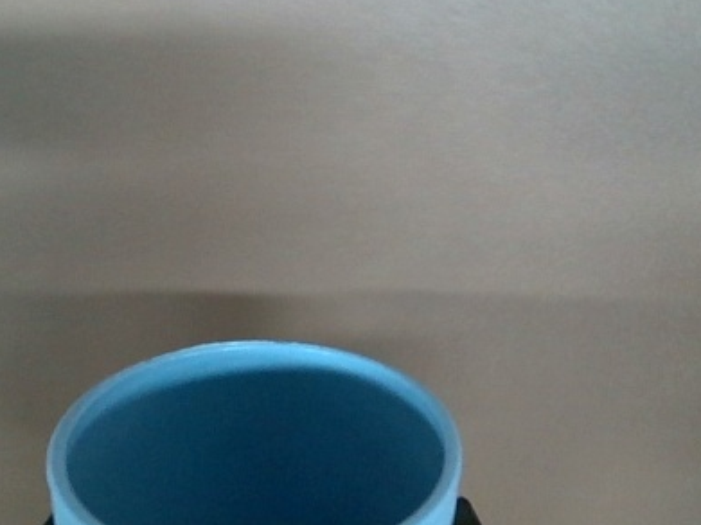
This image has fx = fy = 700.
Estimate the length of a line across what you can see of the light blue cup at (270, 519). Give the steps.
Actual size ≈ 6.7 cm
Edge pixels: (54, 519), (452, 519)
Size in pixels = 452 - 54 = 398 px
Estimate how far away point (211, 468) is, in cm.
17.1
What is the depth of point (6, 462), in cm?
23.5
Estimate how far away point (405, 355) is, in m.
0.226
